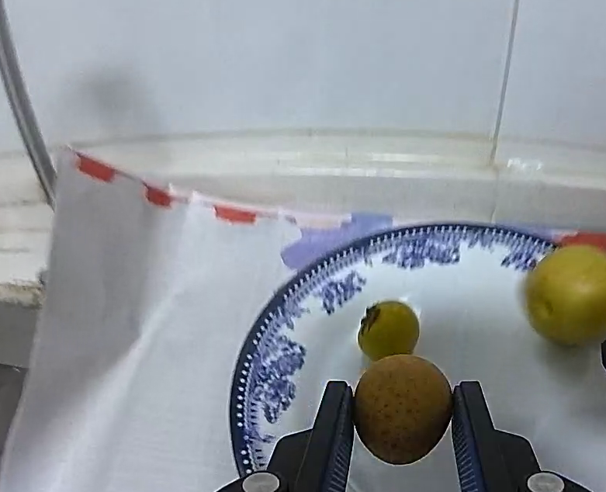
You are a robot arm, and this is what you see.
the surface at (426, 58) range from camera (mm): 232
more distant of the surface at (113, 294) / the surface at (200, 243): surface at (200, 243)
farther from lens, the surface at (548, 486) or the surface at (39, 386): surface at (39, 386)
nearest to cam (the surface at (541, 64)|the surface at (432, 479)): surface at (432, 479)
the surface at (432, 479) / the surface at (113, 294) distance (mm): 178
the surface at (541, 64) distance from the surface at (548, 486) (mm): 227
